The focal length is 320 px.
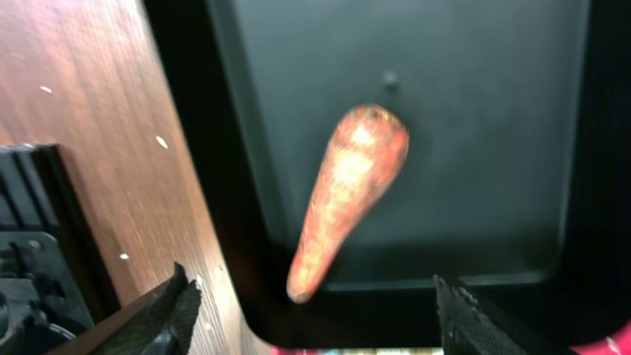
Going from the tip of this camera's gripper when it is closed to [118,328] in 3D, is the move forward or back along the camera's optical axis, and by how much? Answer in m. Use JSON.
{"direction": "back", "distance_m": 0.033}

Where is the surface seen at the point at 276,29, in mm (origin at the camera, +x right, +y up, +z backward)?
(-20, 74, -158)

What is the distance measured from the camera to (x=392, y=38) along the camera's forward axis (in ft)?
0.498

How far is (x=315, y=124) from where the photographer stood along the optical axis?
0.564 ft

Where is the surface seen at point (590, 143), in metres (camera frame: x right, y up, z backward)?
(0.131, 0.017, -0.151)

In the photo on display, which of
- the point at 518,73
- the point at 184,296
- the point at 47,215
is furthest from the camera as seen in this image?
the point at 47,215

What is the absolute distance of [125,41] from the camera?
17.2 centimetres

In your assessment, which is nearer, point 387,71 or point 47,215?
point 387,71

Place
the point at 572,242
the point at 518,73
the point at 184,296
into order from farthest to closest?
the point at 572,242, the point at 518,73, the point at 184,296

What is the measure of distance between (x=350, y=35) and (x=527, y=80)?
0.284ft

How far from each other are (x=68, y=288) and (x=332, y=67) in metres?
0.228

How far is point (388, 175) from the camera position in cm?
15.2

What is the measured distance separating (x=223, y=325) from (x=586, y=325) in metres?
0.222

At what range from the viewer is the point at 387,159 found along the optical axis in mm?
147

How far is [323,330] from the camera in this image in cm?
18.9

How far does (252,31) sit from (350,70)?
2.08 inches

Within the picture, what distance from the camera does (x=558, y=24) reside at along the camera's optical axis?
14.0 centimetres

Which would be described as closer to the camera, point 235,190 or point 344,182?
point 344,182

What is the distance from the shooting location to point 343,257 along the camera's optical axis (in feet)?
0.652

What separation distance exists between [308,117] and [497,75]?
0.094m

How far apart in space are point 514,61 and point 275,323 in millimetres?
191

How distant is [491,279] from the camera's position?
189 millimetres

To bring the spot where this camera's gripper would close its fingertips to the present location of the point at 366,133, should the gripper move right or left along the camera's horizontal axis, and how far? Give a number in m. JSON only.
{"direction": "right", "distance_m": 0.023}

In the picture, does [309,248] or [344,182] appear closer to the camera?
[344,182]

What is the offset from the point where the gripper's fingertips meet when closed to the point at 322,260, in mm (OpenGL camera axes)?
(5, -13, -86)

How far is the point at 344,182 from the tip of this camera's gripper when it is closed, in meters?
0.066

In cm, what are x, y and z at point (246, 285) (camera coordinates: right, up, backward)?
(-3.9, -6.0, -17.8)
